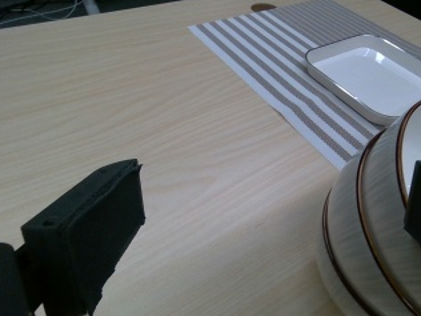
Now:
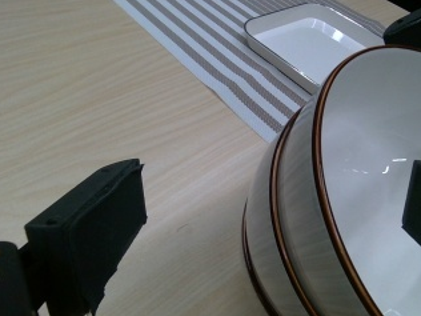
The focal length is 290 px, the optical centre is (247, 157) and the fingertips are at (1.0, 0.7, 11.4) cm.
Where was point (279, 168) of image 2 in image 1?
[363, 179]
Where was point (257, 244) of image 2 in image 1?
[341, 234]
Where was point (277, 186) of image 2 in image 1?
[362, 191]
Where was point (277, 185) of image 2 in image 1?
[362, 190]
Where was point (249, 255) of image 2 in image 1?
[330, 244]
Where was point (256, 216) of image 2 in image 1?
[341, 213]
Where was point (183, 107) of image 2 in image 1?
[254, 125]
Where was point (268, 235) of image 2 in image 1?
[353, 226]
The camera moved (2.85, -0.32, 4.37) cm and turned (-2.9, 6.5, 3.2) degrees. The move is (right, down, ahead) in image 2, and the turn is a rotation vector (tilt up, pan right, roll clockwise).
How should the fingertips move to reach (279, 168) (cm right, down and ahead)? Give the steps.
In image 1: (363, 179)
Lens distortion: small
Without the rotation = (363, 179) rotated by (2.9, -6.5, -3.2) degrees = (327, 158)
Disparity in x = 327 - 279 = 48 px
Pixels from centre = 327 - 247 = 80 px
Depth = (focal length · move right - pixels from centre · move ahead) / disparity = (290 · 2.85 - 80 · 4.37) / 48 = (826.5 - 349.6) / 48 = 476.9 / 48 = 9.9 cm
Right of the camera = (x - centre x) · depth / focal length = (279 - 247) · 9.9 / 290 = 1.1 cm
Down from the camera = (y - centre y) · depth / focal length = (168 - 157) · 9.9 / 290 = 0.4 cm
Offset = (right, down, depth) - fingertips = (1.1, 0.4, 9.9) - (1.0, 0.7, 11.4) = (0.1, -0.3, -1.5) cm
Between the fingers? yes
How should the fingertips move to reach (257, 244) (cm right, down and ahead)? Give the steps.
In image 1: (341, 234)
Lens distortion: small
Without the rotation = (341, 234) rotated by (2.9, -6.5, -3.2) degrees = (308, 212)
Disparity in x = 308 - 257 = 51 px
Pixels from centre = 308 - 247 = 61 px
Depth = (focal length · move right - pixels from centre · move ahead) / disparity = (290 · 2.85 - 61 · 4.37) / 51 = (826.5 - 266.57) / 51 = 559.93 / 51 = 11.0 cm
Right of the camera = (x - centre x) · depth / focal length = (257 - 247) · 11.0 / 290 = 0.4 cm
Down from the camera = (y - centre y) · depth / focal length = (244 - 157) · 11.0 / 290 = 3.3 cm
Offset = (right, down, depth) - fingertips = (0.4, 3.3, 11.0) - (1.0, 0.7, 11.4) = (-0.6, 2.6, -0.4) cm
Between the fingers? no
